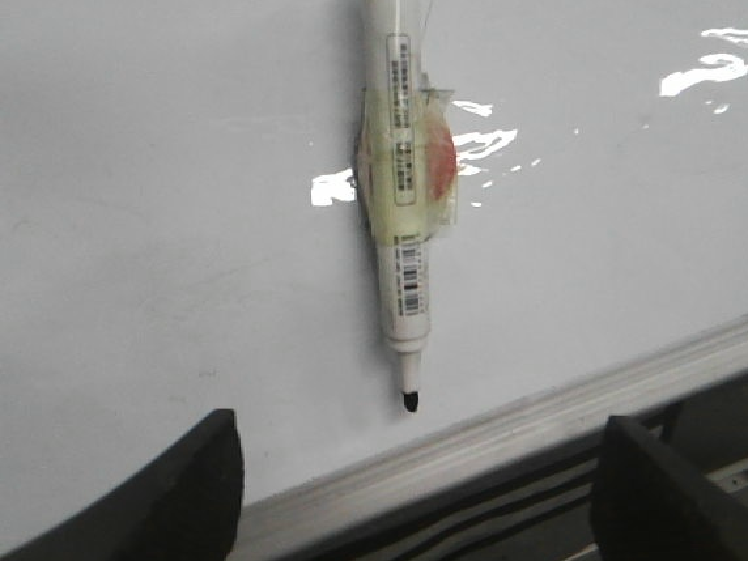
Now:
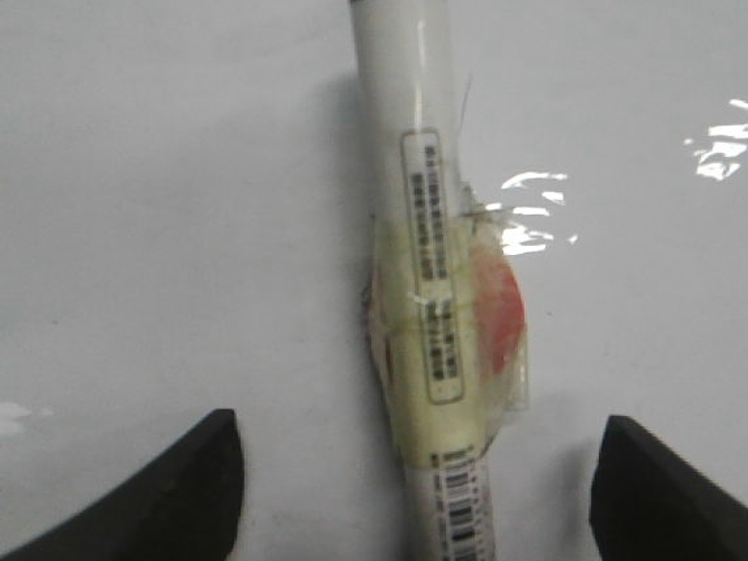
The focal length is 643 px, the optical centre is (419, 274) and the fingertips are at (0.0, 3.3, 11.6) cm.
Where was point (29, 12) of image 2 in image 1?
out of view
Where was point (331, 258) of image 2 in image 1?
[334, 118]
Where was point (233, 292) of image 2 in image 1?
[268, 134]
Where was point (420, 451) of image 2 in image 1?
[388, 235]
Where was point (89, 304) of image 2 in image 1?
[174, 135]
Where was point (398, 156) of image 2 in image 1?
[384, 49]
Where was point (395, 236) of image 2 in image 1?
[379, 99]
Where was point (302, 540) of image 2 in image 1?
[308, 300]
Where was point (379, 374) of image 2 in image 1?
[363, 193]
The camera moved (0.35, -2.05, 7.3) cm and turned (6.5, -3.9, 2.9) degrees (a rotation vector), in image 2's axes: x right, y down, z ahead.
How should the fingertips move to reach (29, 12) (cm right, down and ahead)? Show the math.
Match in image 1: out of view, so can't triangulate
Depth ≈ 11.6 cm
Right of the camera = (x - centre x) × depth / focal length = (29 - 419) × 11.6 / 643 = -7.0 cm
Down from the camera = (y - centre y) × depth / focal length = (12 - 274) × 11.6 / 643 = -4.7 cm
From the fingertips = (right, down, depth) - fingertips = (-7.0, -4.7, 11.6) - (0.0, 3.3, 11.6) = (-7.0, -8.0, 0.0) cm
Between the fingers? no
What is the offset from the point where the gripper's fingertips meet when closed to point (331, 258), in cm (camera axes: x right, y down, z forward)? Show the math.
Match in image 1: (334, 118)
Lens distortion: small
Without the rotation = (334, 118) rotated by (-6.5, 3.9, -2.9) degrees = (374, 198)
Parallax in y = 198 - 258 = -60 px
Pixels from centre = 198 - 274 = -76 px
Depth = (focal length × move down - pixels from centre × move ahead) / parallax = (643 × (-2.05) - (-76) × 7.3) / (-60) = (-1318.15 - (-554.8)) / (-60) = -763.35 / (-60) = 12.7 cm
Right of the camera = (x - centre x) × depth / focal length = (331 - 419) × 12.7 / 643 = -1.7 cm
Down from the camera = (y - centre y) × depth / focal length = (258 - 274) × 12.7 / 643 = -0.3 cm
From the fingertips = (right, down, depth) - fingertips = (-1.7, -0.3, 12.7) - (0.0, 3.3, 11.6) = (-1.7, -3.6, 1.1) cm
Between the fingers? no
